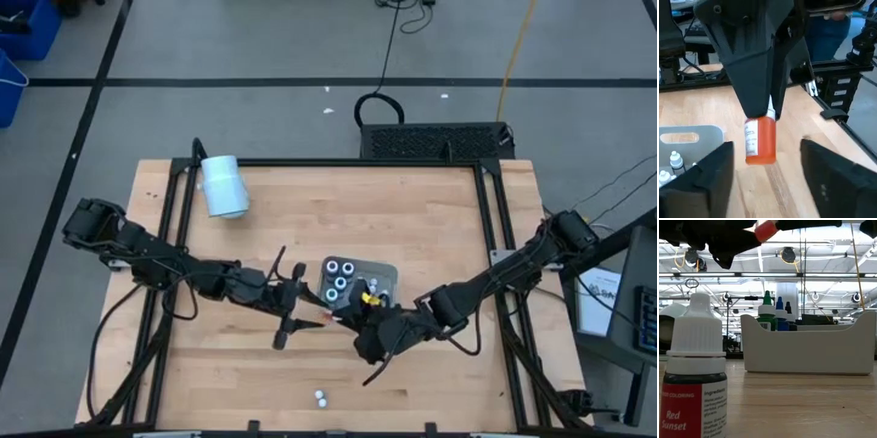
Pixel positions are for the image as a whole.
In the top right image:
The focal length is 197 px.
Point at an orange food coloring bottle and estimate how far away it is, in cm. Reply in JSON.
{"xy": [761, 140], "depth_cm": 10.1}
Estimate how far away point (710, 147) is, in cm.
30.1
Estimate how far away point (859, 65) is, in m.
0.635
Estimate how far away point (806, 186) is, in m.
0.291
